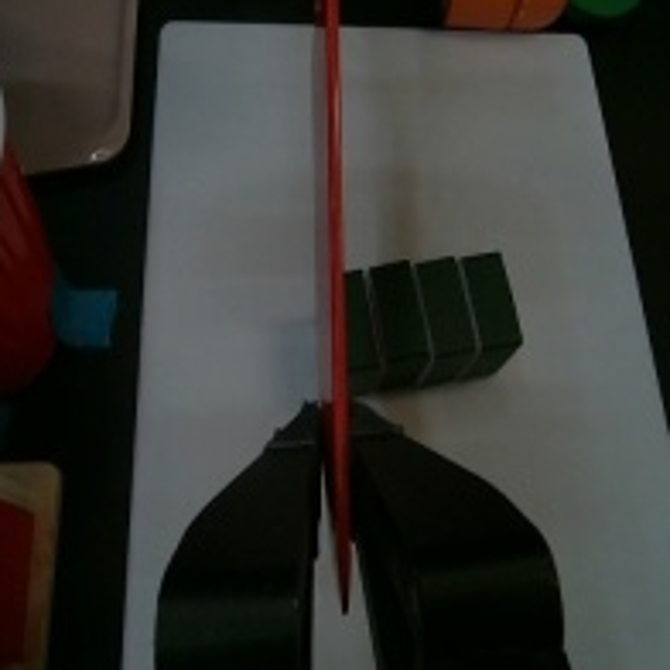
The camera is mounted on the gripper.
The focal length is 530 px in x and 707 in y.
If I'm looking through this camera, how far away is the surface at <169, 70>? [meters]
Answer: Approximately 0.298 meters
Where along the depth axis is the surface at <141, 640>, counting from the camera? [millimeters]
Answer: Approximately 208 millimeters
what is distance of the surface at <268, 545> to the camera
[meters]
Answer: Approximately 0.078 meters
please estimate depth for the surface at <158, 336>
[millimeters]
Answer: Approximately 248 millimeters
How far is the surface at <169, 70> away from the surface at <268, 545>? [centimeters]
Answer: Approximately 27.2 centimeters
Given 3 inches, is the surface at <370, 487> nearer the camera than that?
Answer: No
